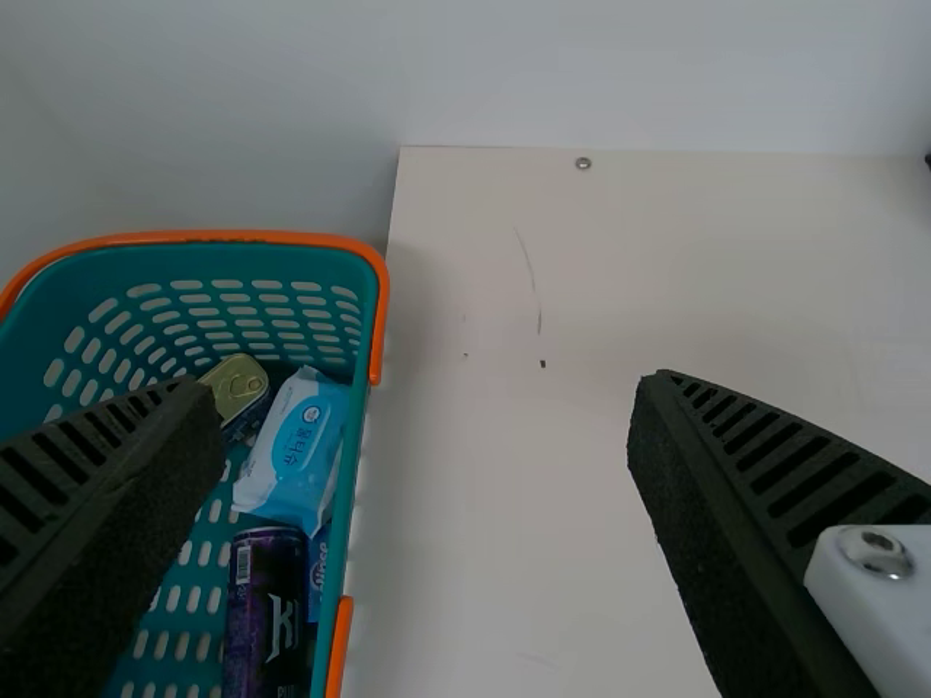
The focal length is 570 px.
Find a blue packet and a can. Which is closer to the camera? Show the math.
Blue packet: at (297, 442), depth ~ 49.5 cm
Can: at (266, 611), depth ~ 42.4 cm
Comparison: 42.4 < 49.5
Answer: can
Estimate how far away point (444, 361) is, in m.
0.429
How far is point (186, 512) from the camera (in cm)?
10.0
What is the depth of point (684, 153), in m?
0.526
